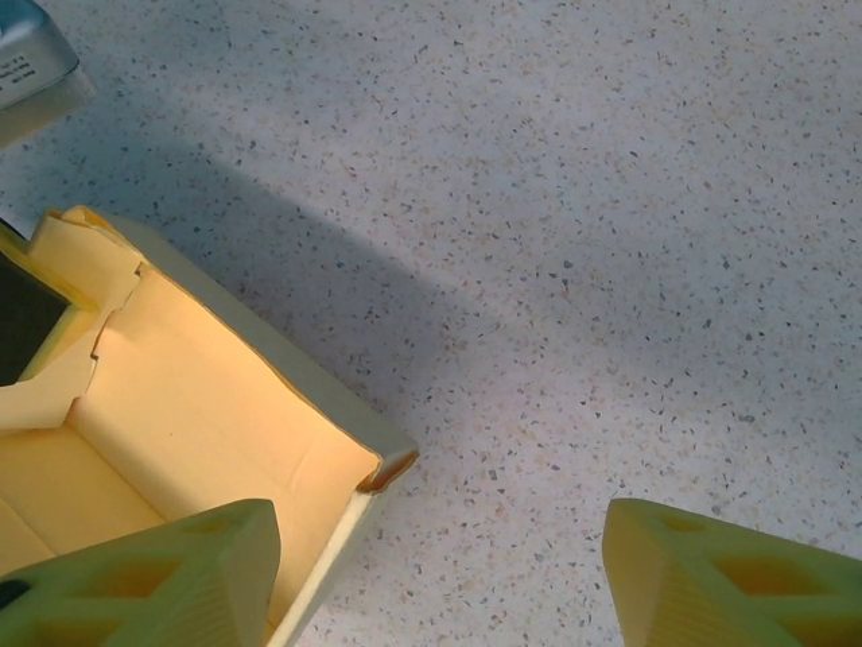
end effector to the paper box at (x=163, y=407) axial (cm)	11.9
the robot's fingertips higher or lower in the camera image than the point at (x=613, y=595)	higher
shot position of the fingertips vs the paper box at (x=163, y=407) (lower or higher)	lower
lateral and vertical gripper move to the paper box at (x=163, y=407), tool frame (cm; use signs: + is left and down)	(11.8, 5.8)
